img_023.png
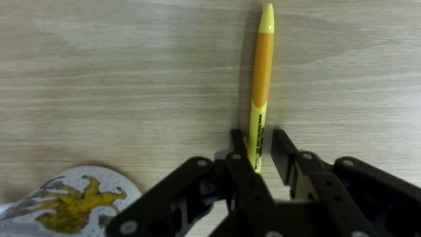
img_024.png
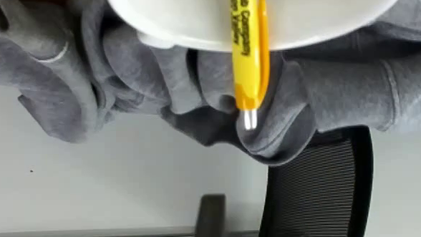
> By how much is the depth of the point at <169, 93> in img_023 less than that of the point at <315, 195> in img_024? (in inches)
40.5 in
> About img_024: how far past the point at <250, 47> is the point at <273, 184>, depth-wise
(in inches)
46.7 in
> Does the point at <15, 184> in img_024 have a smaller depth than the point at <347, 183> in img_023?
no
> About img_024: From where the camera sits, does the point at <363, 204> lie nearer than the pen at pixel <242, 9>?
no
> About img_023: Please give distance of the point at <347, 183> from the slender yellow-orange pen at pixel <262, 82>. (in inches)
2.8 in
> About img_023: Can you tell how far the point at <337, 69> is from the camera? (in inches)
6.0 in
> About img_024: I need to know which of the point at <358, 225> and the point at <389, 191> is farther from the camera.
the point at <389, 191>
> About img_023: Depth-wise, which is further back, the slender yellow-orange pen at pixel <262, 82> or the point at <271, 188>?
the point at <271, 188>
